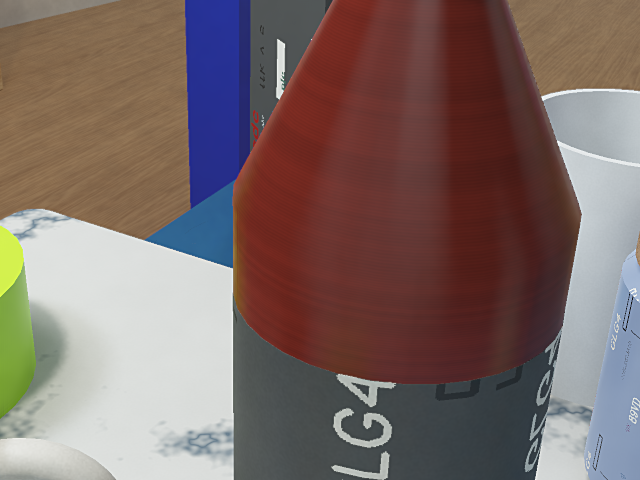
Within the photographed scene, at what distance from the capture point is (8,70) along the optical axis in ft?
9.086

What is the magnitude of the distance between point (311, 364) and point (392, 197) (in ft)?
0.115

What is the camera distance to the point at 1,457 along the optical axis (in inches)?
8.91

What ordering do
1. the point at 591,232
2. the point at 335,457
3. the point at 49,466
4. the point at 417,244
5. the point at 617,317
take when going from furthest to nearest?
the point at 591,232, the point at 617,317, the point at 49,466, the point at 335,457, the point at 417,244

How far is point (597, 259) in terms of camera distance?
1.154 feet

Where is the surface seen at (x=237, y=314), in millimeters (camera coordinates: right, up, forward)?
(-16, -15, 189)

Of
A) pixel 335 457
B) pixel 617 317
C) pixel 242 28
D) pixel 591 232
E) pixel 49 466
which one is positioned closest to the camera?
pixel 335 457

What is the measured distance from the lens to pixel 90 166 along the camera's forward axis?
2173mm

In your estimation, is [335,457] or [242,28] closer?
[335,457]

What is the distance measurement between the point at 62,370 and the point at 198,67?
106.7 centimetres

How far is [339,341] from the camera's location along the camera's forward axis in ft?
0.548

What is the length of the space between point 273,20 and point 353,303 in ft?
1.093

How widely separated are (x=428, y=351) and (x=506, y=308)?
0.015m

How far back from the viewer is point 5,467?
226 mm

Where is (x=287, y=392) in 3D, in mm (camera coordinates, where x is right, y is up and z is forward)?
(-6, -28, 179)

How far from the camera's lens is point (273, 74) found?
0.484 meters

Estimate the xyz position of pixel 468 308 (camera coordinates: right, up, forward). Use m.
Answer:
(0.025, -0.012, 0.163)

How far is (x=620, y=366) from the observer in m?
0.305

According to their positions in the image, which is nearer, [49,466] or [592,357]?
[49,466]

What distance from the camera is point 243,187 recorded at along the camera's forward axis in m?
0.180

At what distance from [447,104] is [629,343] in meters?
0.168

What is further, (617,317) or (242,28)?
(242,28)

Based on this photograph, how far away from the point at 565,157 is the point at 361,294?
20.5cm
